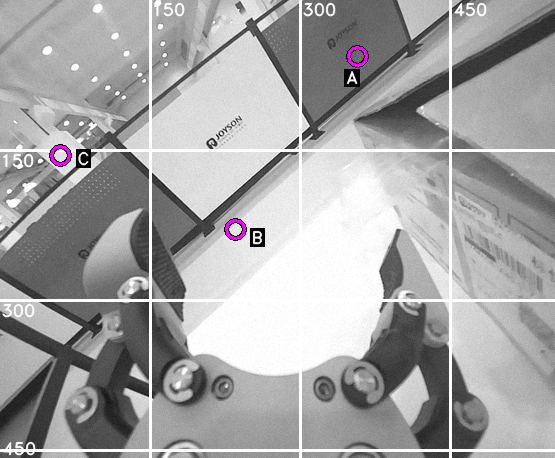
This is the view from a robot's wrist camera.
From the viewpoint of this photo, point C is 15.1 feet away.
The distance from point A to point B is 6.9 feet.
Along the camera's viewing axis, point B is 6.9 feet out.
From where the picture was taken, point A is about 7.6 feet away.
